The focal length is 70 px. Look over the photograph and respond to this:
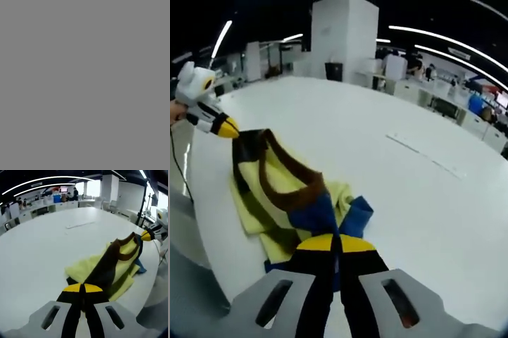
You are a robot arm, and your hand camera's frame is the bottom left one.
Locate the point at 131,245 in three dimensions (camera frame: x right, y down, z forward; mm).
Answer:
(148, -27, 199)

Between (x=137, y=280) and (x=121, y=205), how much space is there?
5307mm

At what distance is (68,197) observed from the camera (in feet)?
6.167

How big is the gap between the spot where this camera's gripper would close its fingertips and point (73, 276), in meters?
0.093

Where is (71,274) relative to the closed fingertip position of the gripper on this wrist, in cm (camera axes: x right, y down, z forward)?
(-3.2, 1.5, 9.3)

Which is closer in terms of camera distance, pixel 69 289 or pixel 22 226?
pixel 69 289

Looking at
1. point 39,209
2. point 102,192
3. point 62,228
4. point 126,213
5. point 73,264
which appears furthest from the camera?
point 126,213

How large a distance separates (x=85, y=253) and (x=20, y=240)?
467 millimetres

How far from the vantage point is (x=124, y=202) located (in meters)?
3.395

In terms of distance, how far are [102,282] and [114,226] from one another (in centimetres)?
53.7

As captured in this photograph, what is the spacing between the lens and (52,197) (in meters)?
1.602

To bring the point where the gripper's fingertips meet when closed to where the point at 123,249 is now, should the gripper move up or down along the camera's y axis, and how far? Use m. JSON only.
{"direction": "up", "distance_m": 0.060}

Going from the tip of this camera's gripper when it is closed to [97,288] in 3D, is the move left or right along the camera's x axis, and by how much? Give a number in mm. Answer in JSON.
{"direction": "right", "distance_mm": 25}

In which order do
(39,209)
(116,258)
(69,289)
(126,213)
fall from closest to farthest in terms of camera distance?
1. (69,289)
2. (116,258)
3. (39,209)
4. (126,213)

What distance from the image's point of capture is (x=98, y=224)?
20.97 inches

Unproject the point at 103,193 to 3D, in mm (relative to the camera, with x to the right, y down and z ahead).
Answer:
(1237, -3574, 3211)

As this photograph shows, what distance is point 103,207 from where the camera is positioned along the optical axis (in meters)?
2.938

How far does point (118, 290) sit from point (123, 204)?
17.437 feet

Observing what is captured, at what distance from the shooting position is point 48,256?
0.956 ft

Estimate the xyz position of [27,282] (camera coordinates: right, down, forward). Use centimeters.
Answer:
(-20.4, 10.6, 19.4)

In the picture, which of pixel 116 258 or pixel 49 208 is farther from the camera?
pixel 49 208

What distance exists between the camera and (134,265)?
9.71 inches

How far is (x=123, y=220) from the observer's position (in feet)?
2.282

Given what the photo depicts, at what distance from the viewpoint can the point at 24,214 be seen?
1320mm

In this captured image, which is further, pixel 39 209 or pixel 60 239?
pixel 39 209

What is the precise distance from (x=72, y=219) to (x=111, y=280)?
60.4 cm

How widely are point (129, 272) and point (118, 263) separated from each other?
0.116 metres
